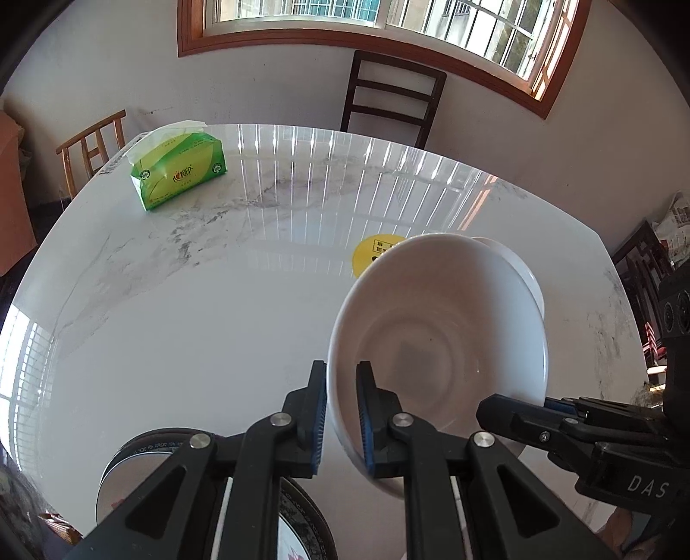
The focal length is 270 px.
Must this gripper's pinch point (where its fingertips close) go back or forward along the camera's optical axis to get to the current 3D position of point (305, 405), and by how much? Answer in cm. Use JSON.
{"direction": "back", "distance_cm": 4.7}

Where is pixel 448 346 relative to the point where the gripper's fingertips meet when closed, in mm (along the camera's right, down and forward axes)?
(67, -5, 22)

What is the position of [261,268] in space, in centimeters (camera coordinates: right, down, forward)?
(-8.0, -3.0, 25.9)

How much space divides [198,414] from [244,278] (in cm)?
13.7

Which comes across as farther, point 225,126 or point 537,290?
point 225,126

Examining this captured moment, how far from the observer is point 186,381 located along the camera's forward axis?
0.624ft

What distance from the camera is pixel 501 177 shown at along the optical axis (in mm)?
996

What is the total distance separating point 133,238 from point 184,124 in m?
0.168

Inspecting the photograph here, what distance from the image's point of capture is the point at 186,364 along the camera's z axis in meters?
0.198

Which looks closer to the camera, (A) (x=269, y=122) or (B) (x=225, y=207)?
(B) (x=225, y=207)

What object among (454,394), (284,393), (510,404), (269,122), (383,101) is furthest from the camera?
(269,122)

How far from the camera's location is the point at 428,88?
0.714 metres

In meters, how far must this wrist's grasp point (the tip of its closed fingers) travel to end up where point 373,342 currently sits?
0.025

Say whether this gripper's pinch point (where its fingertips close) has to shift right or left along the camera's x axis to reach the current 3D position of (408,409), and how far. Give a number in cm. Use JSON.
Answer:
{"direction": "right", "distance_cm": 4.0}

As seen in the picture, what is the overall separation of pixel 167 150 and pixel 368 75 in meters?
0.813

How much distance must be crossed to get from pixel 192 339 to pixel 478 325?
0.226m

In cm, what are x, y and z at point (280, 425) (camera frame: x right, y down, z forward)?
(-1.9, 4.1, 7.5)

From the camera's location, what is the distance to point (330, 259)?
0.276 m

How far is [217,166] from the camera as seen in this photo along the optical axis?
31.2 cm

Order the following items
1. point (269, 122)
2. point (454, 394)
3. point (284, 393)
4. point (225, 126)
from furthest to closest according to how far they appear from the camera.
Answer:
point (269, 122), point (225, 126), point (284, 393), point (454, 394)

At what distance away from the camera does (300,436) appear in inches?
2.91

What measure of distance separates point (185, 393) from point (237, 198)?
244 millimetres

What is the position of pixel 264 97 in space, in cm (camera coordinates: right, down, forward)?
(-29.3, -76.9, 77.1)

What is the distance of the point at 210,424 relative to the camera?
0.177 m

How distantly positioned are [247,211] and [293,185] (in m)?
0.079

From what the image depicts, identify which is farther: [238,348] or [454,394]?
[238,348]

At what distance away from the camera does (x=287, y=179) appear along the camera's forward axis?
1.121 feet
